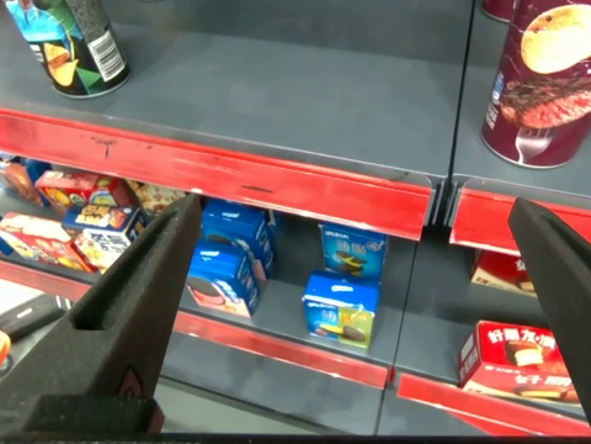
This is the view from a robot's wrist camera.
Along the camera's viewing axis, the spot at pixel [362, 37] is 15 in out.
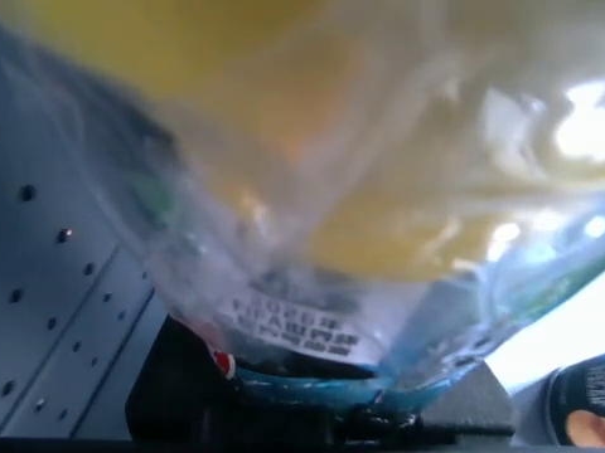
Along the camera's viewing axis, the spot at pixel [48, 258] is 5 in out.
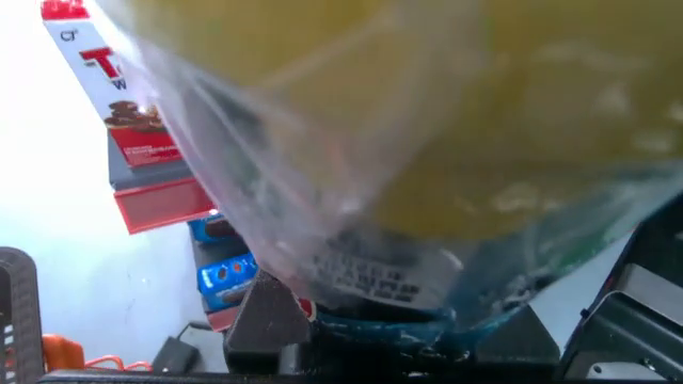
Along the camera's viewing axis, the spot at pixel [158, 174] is 11 in out.
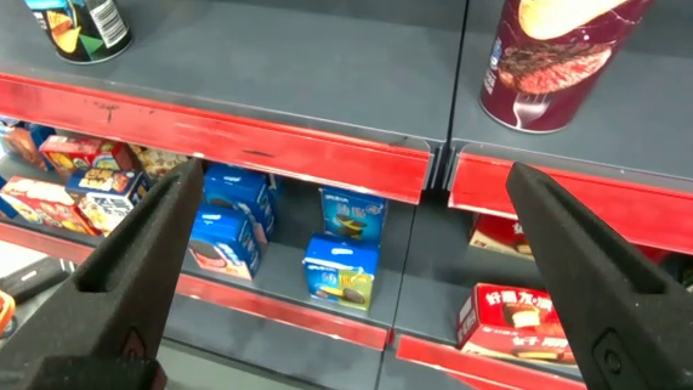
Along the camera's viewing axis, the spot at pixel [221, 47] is 14 in out.
